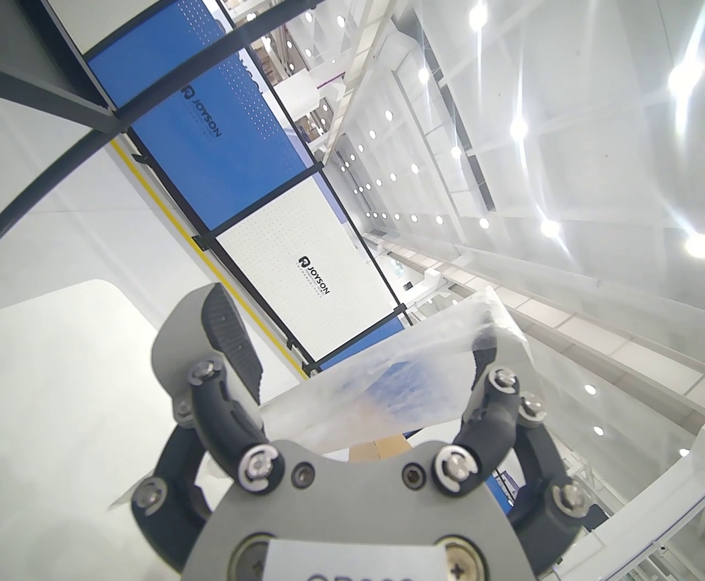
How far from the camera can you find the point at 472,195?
31.592 ft

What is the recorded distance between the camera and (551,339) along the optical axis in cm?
880.5

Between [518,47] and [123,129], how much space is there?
8584 millimetres

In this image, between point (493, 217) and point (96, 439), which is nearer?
point (96, 439)

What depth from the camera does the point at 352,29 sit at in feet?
26.339

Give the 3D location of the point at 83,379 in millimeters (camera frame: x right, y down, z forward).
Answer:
(-302, 97, 268)

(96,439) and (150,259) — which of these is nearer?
(96,439)

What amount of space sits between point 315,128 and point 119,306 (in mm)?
14424

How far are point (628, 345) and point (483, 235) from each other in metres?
5.798

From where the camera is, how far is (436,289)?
1287.0cm

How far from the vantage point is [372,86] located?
10.399m

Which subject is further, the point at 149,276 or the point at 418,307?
the point at 418,307

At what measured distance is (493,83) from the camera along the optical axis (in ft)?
21.978

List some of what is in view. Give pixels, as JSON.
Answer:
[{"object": "clear bag", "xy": [385, 379]}]

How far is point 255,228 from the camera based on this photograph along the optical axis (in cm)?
213.6

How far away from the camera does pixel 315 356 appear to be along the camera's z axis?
2587mm

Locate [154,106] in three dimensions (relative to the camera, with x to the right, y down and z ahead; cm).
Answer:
(-29.9, -26.7, 35.8)

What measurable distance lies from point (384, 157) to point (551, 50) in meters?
8.202
